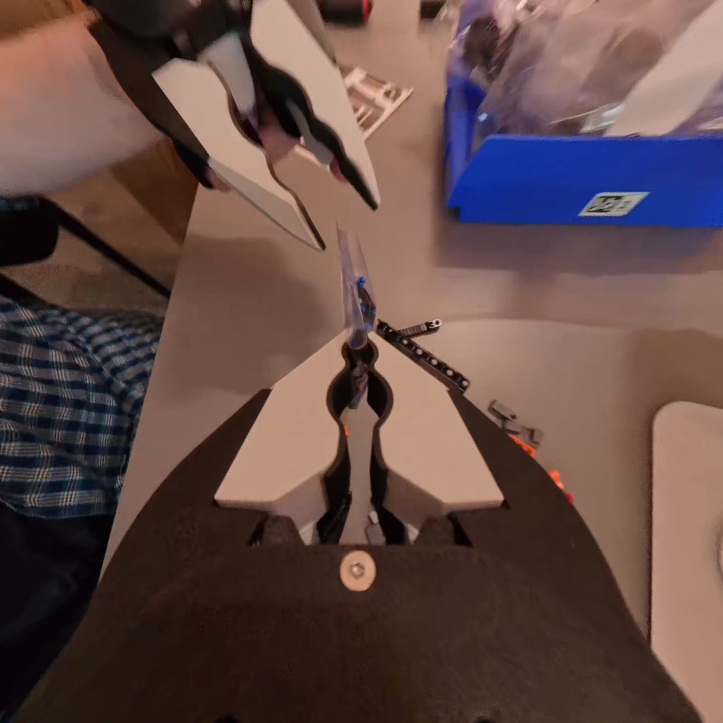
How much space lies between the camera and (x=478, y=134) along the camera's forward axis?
0.816 ft

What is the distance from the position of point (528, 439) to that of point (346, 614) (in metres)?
0.260

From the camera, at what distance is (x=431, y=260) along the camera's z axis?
31.6 centimetres

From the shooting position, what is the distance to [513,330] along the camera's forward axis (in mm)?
289

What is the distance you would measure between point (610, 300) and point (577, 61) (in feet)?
0.656

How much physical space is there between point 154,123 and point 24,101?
18.6 cm

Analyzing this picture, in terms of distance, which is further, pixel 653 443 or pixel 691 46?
pixel 653 443

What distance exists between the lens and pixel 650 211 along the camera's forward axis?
0.954 ft

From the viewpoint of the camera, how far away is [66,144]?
0.791 ft

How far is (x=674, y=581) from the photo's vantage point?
0.728 ft

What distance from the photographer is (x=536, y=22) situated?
0.249m

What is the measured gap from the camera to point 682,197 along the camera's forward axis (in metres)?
0.270

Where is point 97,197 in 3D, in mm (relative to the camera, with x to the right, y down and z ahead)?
(-1214, -756, 1394)

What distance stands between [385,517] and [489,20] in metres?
0.434

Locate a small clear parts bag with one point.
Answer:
(358, 297)

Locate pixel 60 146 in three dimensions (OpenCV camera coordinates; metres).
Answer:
(-0.239, -0.171, 0.241)

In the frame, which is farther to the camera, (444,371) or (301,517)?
(444,371)

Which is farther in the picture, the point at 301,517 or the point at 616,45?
the point at 616,45
